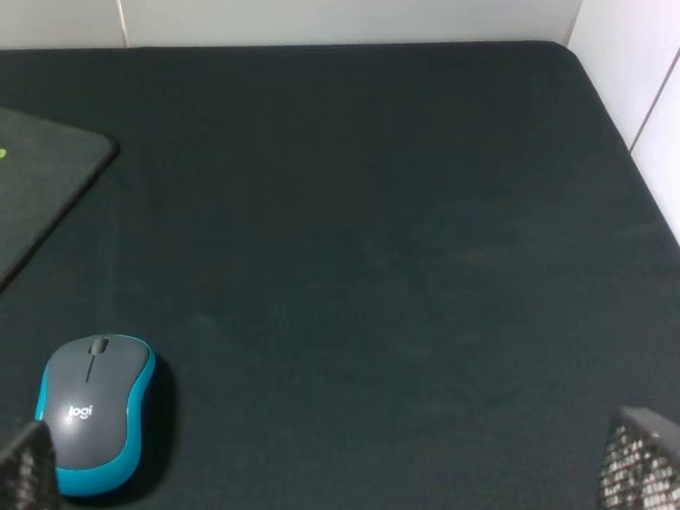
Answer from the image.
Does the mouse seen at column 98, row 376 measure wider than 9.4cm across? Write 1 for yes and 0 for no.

0

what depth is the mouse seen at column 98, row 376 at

roughly 37.8cm

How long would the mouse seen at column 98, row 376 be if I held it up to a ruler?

roughly 8.7cm

